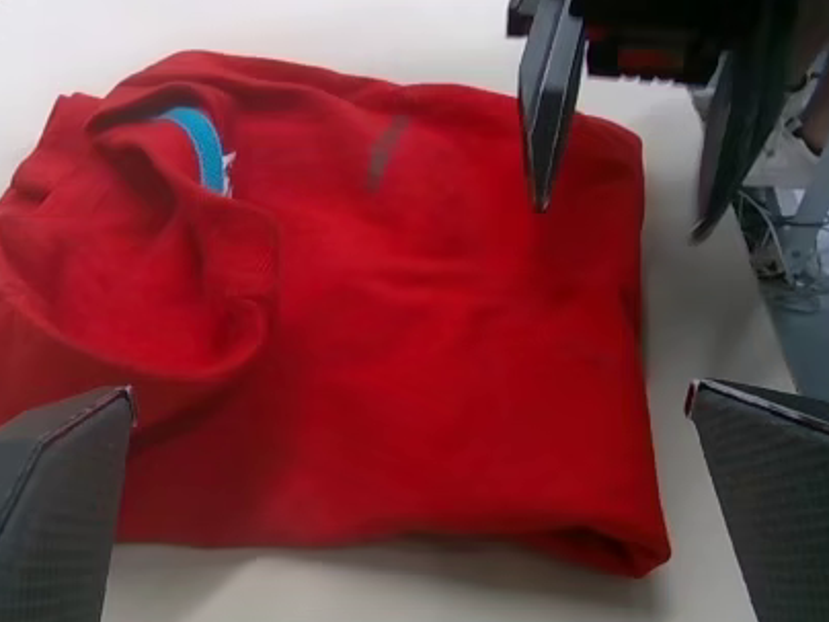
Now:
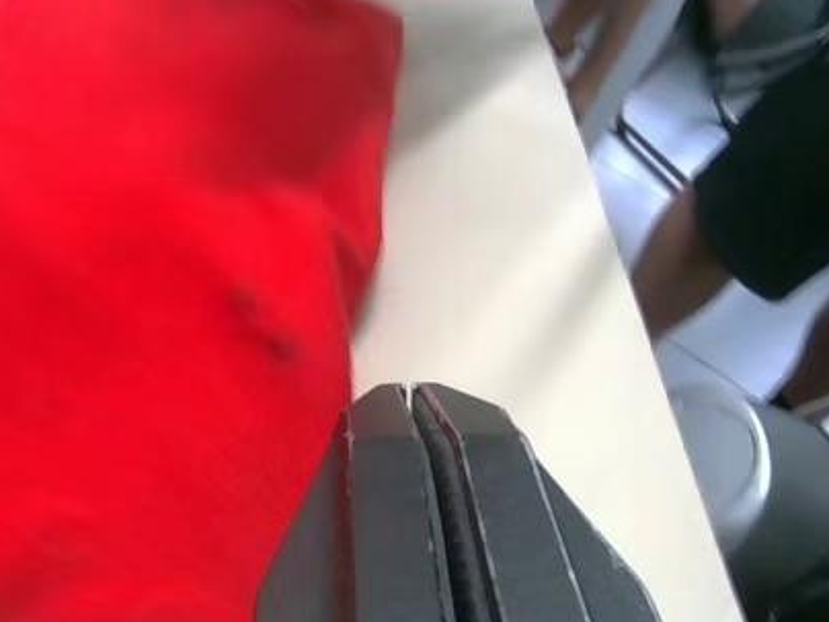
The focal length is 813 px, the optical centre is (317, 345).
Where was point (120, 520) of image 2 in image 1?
[435, 458]
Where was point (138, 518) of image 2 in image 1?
[444, 457]
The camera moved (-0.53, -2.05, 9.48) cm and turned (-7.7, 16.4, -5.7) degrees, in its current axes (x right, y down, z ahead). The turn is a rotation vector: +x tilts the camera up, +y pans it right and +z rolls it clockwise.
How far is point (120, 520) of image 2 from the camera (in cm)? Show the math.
In image 1: (435, 458)
Lens distortion: small
Corrected for the turn = (435, 458) rotated by (7.7, -16.4, 5.7) degrees = (194, 347)
Shift in y = 347 - 520 = -173 px
Pixels from centre = 347 - 345 = 2 px
Depth = (focal length · move down - pixels from centre · move ahead) / shift = (813 · (-2.05) - 2 · 9.48) / (-173) = (-1666.65 - 18.96) / (-173) = -1685.61 / (-173) = 9.7 cm
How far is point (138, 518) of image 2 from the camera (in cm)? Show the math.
In image 1: (444, 457)
Lens distortion: small
Corrected for the turn = (444, 457) rotated by (7.7, -16.4, 5.7) degrees = (203, 347)
Shift in y = 347 - 518 = -171 px
Pixels from centre = 347 - 345 = 2 px
Depth = (focal length · move down - pixels from centre · move ahead) / shift = (813 · (-2.05) - 2 · 9.48) / (-171) = (-1666.65 - 18.96) / (-171) = -1685.61 / (-171) = 9.9 cm
